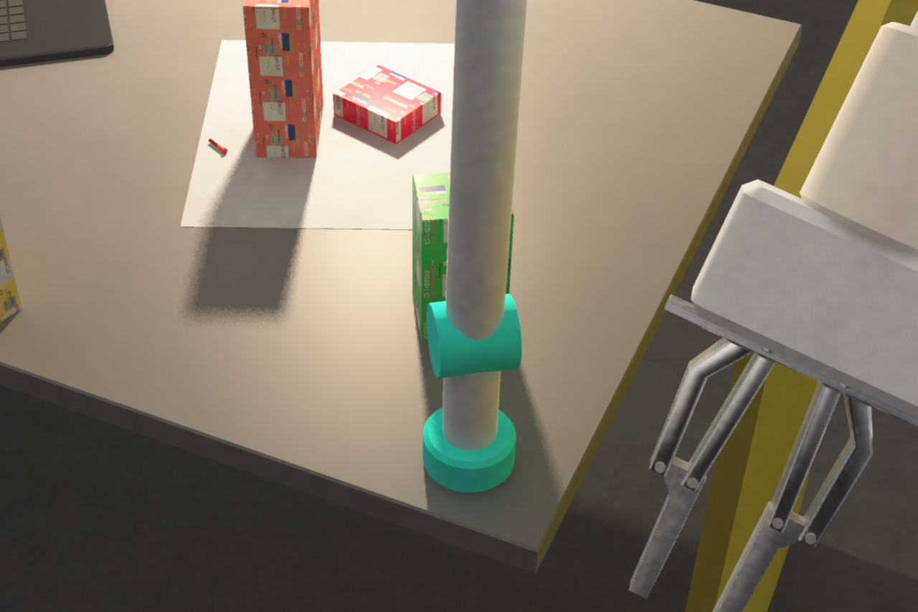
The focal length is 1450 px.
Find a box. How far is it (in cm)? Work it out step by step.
Pixel: (386, 104)
Opposite edges: (346, 85), (427, 122)
Apparent span = sqrt((427 - 346)^2 + (122 - 85)^2) = 89 px
Physical span ≈ 9.6 cm
Depth = focal length * physical span / apparent span = 1450 * 9.6 / 89 = 156.4 cm
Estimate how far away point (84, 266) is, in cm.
134.4
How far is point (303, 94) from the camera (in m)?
1.429
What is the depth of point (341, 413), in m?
1.208
